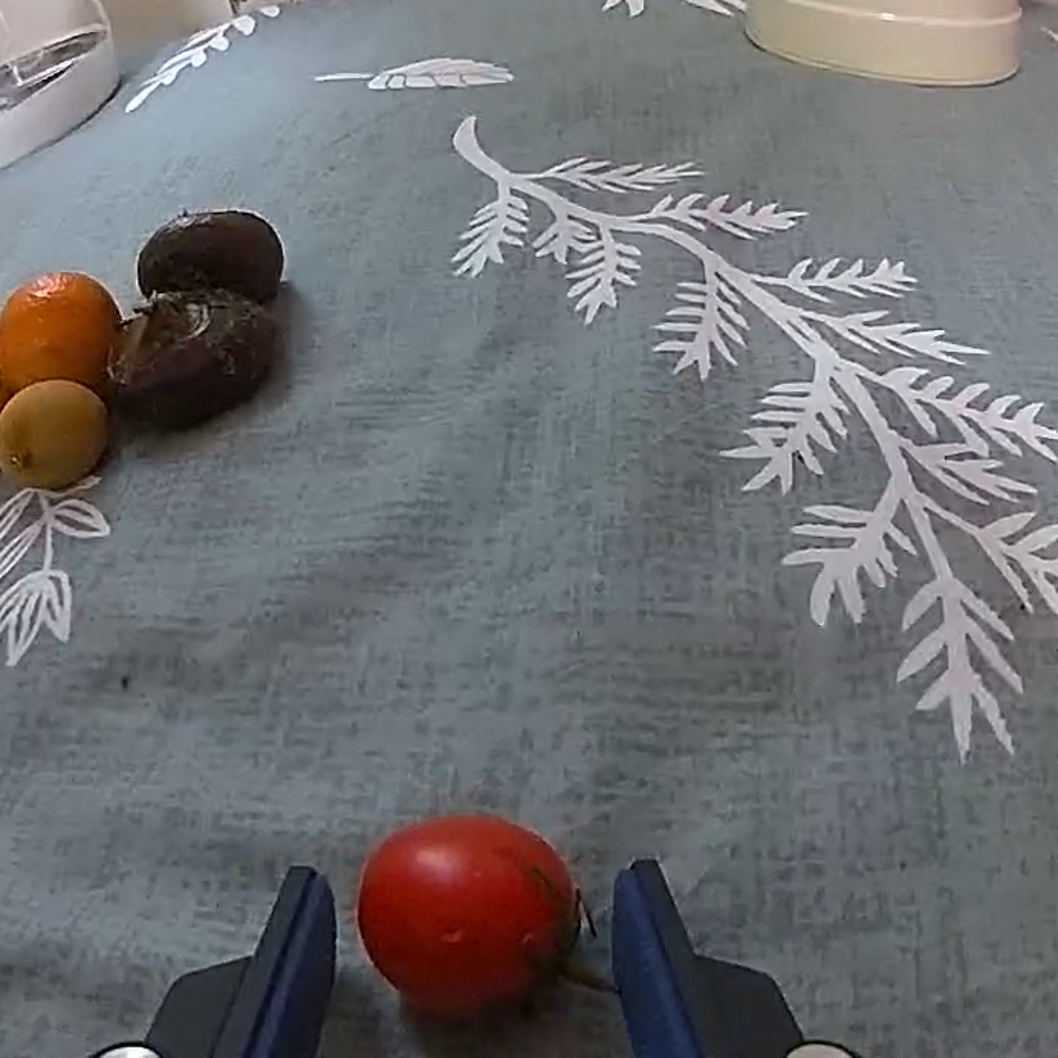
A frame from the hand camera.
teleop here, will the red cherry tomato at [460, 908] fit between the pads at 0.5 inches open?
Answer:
Nope.
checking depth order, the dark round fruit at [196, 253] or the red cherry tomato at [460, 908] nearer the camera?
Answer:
The red cherry tomato.
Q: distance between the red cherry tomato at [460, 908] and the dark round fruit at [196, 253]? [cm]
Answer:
Around 19.1 centimetres.
